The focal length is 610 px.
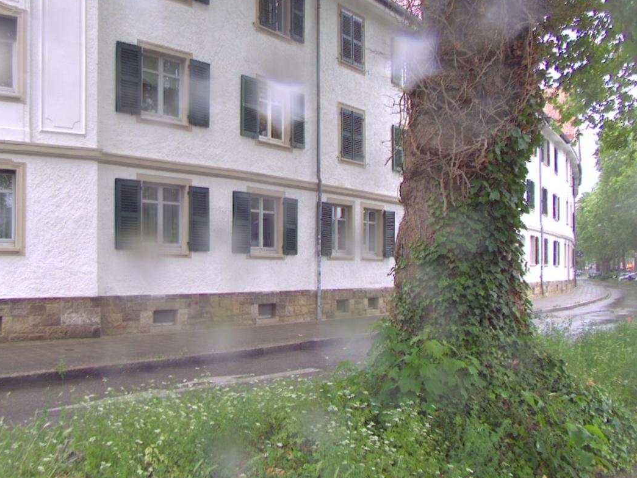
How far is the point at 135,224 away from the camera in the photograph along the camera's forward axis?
13.1 meters

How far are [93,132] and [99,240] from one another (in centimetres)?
221

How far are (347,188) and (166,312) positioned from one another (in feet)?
24.8

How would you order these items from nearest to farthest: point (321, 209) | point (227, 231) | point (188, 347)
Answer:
point (188, 347), point (227, 231), point (321, 209)

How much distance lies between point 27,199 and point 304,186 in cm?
816

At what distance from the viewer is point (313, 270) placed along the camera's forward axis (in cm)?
1789

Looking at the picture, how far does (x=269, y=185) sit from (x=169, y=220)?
3.11 m

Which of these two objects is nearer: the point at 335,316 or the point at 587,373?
the point at 587,373

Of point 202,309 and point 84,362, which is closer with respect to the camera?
point 84,362

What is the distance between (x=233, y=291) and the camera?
1515 cm

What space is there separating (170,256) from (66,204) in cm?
285

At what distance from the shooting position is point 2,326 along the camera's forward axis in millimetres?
11038

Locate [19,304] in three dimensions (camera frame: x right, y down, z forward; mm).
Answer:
(-5898, 1231, 11169)

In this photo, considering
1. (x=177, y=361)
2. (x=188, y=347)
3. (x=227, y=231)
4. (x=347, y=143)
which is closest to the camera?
(x=177, y=361)

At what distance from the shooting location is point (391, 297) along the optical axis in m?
5.22

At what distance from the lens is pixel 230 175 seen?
600 inches

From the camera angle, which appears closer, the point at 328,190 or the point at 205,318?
the point at 205,318

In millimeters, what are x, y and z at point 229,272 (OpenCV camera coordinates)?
(-2240, 821, 15207)

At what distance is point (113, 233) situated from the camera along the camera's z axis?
12791mm

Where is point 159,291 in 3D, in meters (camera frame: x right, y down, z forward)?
(-3.64, 1.16, 13.55)

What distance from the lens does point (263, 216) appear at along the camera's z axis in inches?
672

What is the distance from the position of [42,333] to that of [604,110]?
1766 centimetres

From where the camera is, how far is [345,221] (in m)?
19.8
